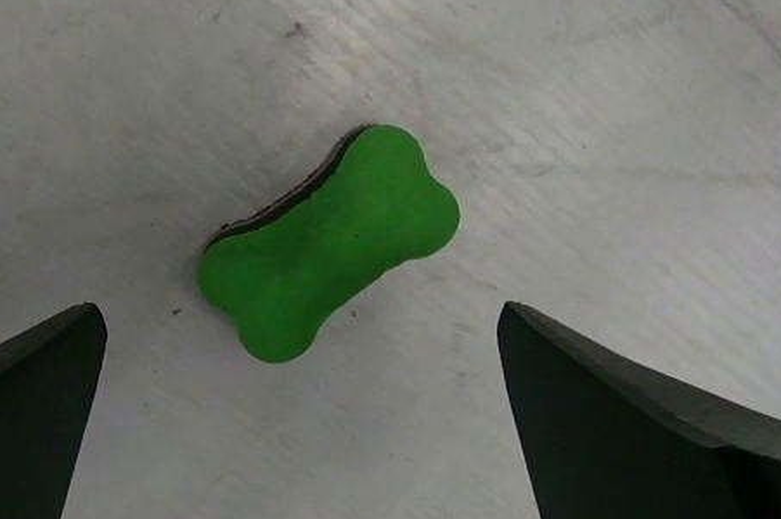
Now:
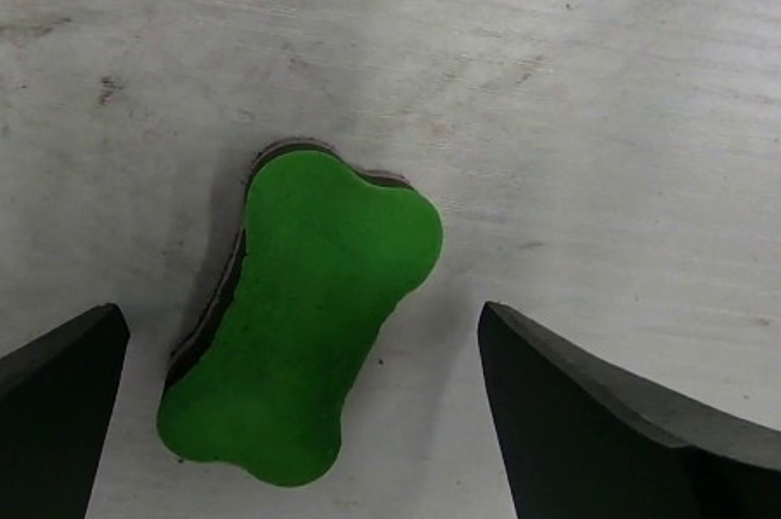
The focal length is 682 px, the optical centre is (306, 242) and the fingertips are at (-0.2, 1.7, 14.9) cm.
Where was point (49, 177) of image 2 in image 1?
[223, 62]
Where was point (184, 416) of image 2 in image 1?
[223, 262]
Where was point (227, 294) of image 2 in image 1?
[297, 198]
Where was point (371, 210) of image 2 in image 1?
[422, 190]
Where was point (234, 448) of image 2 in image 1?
[240, 307]
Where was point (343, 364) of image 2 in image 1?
[347, 285]
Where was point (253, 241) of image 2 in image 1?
[343, 167]
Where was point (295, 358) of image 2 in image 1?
[320, 263]
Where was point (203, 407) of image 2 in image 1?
[241, 263]
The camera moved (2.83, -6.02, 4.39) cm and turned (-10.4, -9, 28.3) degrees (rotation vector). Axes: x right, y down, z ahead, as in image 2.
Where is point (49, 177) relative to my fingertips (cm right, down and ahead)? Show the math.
In image 1: (223, 62)
Lens distortion: small
Without the rotation = (223, 62) rotated by (10.4, 9, -28.3) degrees = (215, -30)
Shift in y = -30 − 177 = -207 px
Pixels from centre = -30 − 242 = -272 px
Depth = (focal length × move down − pixels from centre × move ahead) / shift = (682 × (-6.02) − (-272) × 4.39) / (-207) = (-4105.64 − (-1194.08)) / (-207) = -2911.56 / (-207) = 14.1 cm
Right of the camera = (x − centre x) × depth / focal length = (49 − 306) × 14.1 / 682 = -5.3 cm
Down from the camera = (y − centre y) × depth / focal length = (177 − 242) × 14.1 / 682 = -1.3 cm
Offset = (right, down, depth) − fingertips = (-5.3, -1.3, 14.1) − (-0.2, 1.7, 14.9) = (-5.1, -3.0, -0.8) cm
If I closed now, would that point be between the fingertips? no
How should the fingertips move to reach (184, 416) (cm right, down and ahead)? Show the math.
In image 1: (223, 262)
Lens distortion: small
Without the rotation = (223, 262) rotated by (10.4, 9, -28.3) degrees = (316, 154)
Shift in y = 154 − 416 = -262 px
Pixels from centre = 154 − 242 = -88 px
Depth = (focal length × move down − pixels from centre × move ahead) / shift = (682 × (-6.02) − (-88) × 4.39) / (-262) = (-4105.64 − (-386.32)) / (-262) = -3719.32 / (-262) = 14.2 cm
Right of the camera = (x − centre x) × depth / focal length = (184 − 306) × 14.2 / 682 = -2.5 cm
Down from the camera = (y − centre y) × depth / focal length = (416 − 242) × 14.2 / 682 = 3.6 cm
Offset = (right, down, depth) − fingertips = (-2.5, 3.6, 14.2) − (-0.2, 1.7, 14.9) = (-2.3, 1.9, -0.7) cm
If I closed now, would that point be between the fingertips? maybe
